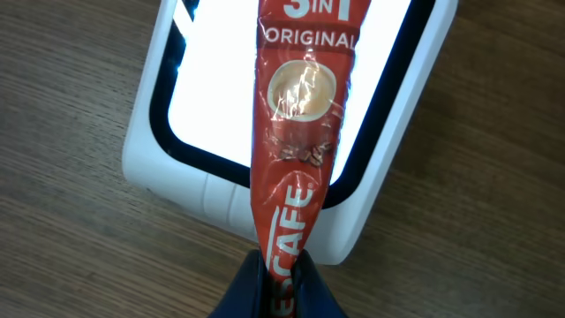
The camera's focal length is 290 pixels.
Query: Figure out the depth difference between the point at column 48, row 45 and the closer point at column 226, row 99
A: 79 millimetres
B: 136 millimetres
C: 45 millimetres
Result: A
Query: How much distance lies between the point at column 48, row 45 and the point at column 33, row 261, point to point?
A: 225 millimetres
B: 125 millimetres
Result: B
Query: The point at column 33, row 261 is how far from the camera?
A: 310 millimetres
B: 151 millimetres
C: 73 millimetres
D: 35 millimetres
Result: B
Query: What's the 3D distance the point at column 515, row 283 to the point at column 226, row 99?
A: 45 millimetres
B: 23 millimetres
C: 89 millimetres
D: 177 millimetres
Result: D
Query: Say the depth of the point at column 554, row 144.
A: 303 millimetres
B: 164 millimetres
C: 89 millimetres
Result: B
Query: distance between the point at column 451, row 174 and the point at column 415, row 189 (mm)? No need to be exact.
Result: 23 millimetres
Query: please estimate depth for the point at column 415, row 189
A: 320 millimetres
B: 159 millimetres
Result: B
